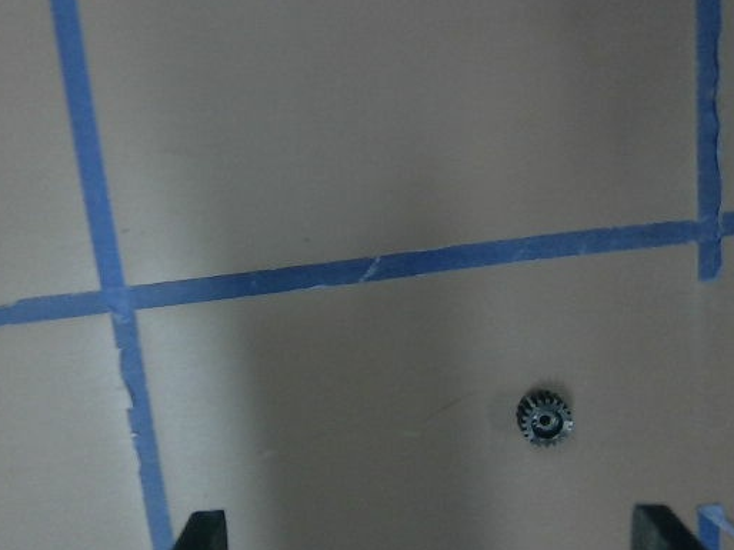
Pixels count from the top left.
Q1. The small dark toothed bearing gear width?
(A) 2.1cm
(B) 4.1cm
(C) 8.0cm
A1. A

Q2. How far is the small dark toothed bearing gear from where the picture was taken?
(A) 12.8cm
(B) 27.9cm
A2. B

